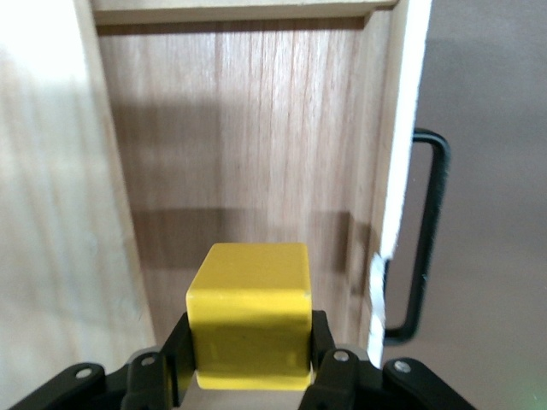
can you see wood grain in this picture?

yes, there's wood grain showing on the drawer bottom.

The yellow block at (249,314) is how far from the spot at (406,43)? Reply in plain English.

Roughly 13 cm in a straight line.

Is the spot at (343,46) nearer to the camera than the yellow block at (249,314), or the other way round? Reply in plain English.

The yellow block at (249,314) is in front.

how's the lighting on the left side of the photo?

very bright, washed out at the top

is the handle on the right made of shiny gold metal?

no, the handle is black

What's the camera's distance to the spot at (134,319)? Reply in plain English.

20 cm from the camera.

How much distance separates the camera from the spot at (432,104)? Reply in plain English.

32 cm.

